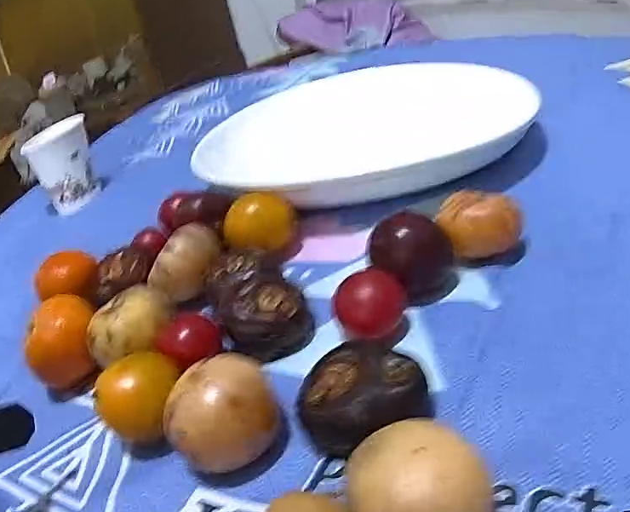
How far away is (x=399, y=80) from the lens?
0.468m

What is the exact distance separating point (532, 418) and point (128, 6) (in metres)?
1.407

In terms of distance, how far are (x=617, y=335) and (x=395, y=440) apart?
111 millimetres

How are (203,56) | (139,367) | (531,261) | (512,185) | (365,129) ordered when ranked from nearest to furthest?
1. (139,367)
2. (531,261)
3. (512,185)
4. (365,129)
5. (203,56)

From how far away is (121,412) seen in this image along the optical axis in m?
0.188

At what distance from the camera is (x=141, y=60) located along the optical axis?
1.325 metres

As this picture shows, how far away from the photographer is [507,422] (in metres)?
0.165

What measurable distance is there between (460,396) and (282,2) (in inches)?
62.57

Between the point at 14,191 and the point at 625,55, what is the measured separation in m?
1.675

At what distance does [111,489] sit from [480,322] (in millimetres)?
169

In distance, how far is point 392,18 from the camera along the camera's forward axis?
1151 mm

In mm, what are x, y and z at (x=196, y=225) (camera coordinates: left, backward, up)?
(71, -308, 20)

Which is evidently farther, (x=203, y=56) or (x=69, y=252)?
(x=203, y=56)

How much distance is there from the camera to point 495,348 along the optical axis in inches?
7.72

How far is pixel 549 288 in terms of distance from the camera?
21.9cm

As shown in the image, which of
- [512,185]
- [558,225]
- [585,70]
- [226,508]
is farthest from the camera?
[585,70]

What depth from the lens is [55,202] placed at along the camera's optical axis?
504 mm

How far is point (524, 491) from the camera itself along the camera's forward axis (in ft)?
0.460

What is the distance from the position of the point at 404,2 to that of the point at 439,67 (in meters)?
1.161

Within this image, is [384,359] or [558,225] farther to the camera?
[558,225]

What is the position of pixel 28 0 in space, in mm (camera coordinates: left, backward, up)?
(1037, -1516, 962)

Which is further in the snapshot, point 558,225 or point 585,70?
point 585,70

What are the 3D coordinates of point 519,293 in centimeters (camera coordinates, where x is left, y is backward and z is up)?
(-9.1, -22.1, -1.5)
